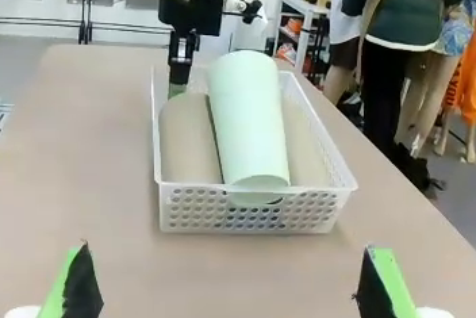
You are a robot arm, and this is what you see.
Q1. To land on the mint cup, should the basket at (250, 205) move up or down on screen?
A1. up

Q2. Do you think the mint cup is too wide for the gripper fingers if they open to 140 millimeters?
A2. No.

